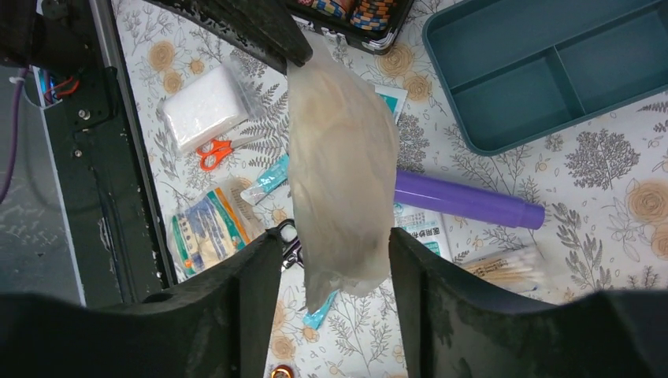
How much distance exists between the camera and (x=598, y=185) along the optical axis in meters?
0.332

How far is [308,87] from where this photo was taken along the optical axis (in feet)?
0.404

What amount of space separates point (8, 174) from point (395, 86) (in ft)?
1.825

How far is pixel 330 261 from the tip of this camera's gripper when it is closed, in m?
0.023

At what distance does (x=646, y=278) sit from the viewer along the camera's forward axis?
32.1 cm

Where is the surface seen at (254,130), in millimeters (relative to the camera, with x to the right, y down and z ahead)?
(-101, -76, 413)

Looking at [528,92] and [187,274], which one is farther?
[187,274]

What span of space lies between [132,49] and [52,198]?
0.781 ft

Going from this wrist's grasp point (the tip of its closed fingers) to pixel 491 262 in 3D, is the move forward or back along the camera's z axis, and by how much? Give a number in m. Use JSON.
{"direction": "forward", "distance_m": 0.189}

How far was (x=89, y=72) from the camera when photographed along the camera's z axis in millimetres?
456

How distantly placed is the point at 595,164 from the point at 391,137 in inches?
11.36

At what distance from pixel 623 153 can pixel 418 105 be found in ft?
0.667

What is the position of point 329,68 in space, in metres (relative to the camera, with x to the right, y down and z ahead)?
(-0.003, -0.048, 0.131)

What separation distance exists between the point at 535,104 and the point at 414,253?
0.318m

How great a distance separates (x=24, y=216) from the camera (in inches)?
19.02

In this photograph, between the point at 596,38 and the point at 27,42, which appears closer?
the point at 596,38

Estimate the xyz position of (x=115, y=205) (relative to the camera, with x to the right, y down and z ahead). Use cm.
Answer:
(-29.6, 1.6, 45.1)

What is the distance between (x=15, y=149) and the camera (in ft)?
1.601

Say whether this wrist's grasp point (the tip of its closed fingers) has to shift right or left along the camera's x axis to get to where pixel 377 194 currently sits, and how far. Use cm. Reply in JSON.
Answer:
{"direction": "right", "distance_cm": 1.8}

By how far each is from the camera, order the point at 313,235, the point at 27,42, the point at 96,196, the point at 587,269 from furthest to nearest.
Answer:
the point at 96,196, the point at 27,42, the point at 587,269, the point at 313,235

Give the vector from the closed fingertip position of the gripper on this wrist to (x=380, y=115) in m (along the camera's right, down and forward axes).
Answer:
(0.020, -0.053, 0.004)

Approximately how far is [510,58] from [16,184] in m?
0.669

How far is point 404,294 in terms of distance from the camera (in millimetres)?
77

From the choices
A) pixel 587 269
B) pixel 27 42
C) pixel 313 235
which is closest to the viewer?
pixel 313 235

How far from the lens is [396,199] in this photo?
0.345 meters

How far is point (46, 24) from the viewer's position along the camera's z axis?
15.97 inches
